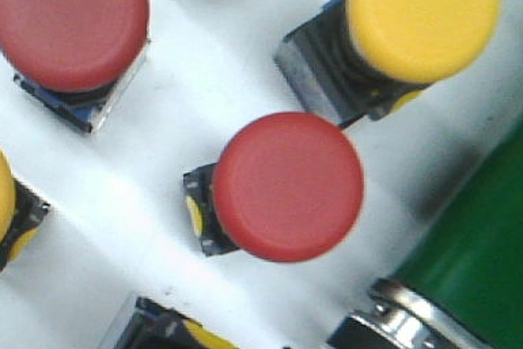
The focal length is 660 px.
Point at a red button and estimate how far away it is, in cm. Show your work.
Location: (290, 174)
Edge pixels: (212, 187), (363, 187)
Size in pixels = 363 - 212 = 151 px
Real size ~ 3.8 cm
Distance from the camera = focal length * real size / size in pixels = 660 * 3.8 / 151 = 16.6 cm
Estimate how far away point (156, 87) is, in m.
0.237
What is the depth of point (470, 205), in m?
0.180
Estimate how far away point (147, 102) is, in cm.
23.7
